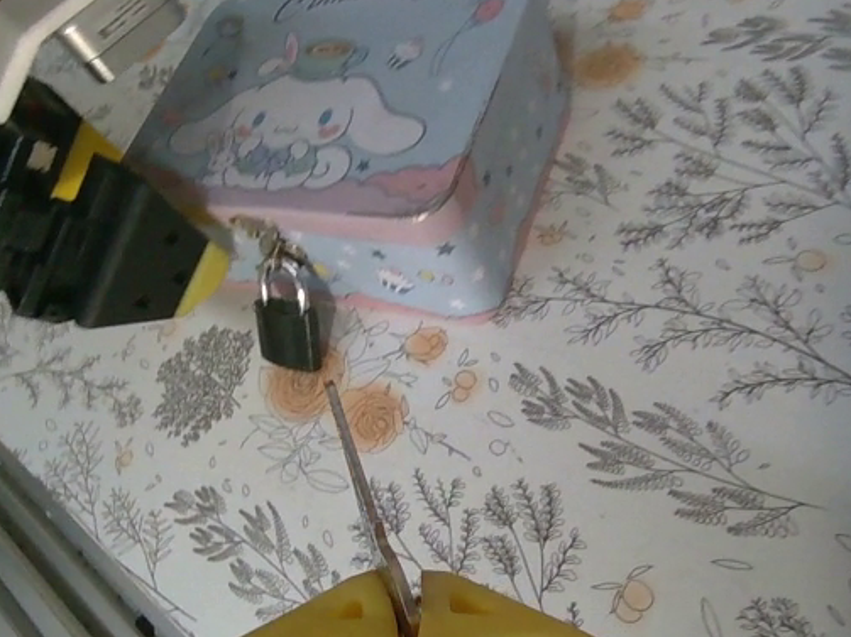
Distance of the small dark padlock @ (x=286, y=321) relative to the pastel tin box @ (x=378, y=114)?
0.093 m

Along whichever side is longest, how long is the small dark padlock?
0.049 m

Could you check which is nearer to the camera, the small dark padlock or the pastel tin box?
the pastel tin box

